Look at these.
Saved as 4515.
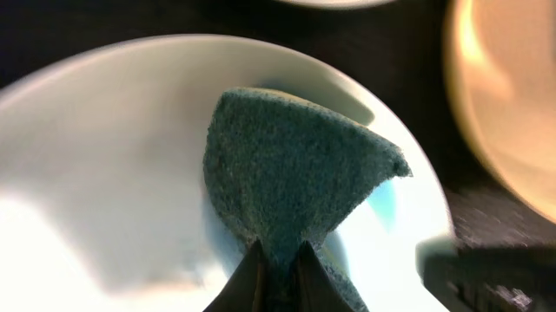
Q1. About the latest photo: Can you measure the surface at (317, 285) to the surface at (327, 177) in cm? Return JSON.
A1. {"answer_cm": 3.3}

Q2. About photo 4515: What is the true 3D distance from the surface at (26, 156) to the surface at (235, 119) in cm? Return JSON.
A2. {"answer_cm": 7.5}

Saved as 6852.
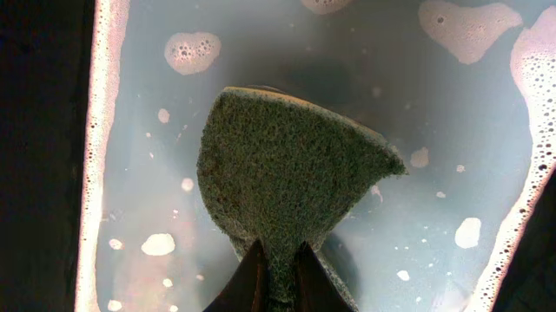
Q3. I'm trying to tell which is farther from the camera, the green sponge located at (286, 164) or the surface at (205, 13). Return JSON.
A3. {"answer": "surface at (205, 13)"}

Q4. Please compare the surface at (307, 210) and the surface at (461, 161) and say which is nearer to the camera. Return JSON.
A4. {"answer": "surface at (307, 210)"}

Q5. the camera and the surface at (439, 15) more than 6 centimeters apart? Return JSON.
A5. {"answer": true}

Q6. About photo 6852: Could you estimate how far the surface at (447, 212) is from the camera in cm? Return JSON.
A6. {"answer_cm": 11.2}

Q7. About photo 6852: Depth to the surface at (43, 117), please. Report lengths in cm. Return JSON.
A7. {"answer_cm": 10.6}

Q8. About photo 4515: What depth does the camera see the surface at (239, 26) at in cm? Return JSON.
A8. {"answer_cm": 11.0}

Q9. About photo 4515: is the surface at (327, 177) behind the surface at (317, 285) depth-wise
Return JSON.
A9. {"answer": true}

